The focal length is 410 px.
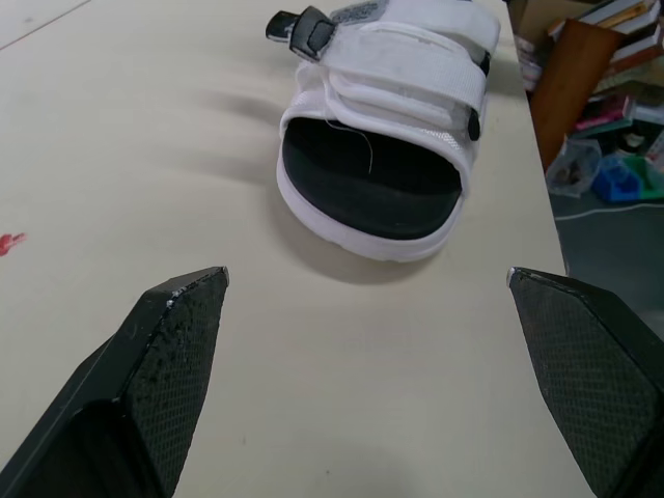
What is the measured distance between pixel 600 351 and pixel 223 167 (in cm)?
18.1

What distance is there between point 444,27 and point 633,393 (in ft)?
0.527

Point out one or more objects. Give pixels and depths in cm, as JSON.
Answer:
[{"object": "strapped sandal", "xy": [385, 123], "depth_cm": 16.2}]

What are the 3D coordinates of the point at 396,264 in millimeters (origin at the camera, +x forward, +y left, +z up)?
(180, -28, -7)

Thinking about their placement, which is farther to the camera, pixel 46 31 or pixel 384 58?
pixel 46 31

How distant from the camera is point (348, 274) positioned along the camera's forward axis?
174 mm

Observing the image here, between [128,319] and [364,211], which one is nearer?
[128,319]

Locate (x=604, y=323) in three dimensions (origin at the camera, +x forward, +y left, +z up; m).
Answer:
(0.067, -0.045, -0.012)

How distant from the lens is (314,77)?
17.8 centimetres

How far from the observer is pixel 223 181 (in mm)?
202

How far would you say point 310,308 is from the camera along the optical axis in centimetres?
16.0

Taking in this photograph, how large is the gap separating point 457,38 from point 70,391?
184mm

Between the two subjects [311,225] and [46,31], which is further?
[46,31]

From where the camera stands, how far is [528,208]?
0.708ft

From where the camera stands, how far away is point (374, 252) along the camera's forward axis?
174mm

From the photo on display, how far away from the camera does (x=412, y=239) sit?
17.0cm

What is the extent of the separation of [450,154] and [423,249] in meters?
0.041

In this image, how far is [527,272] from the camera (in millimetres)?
95
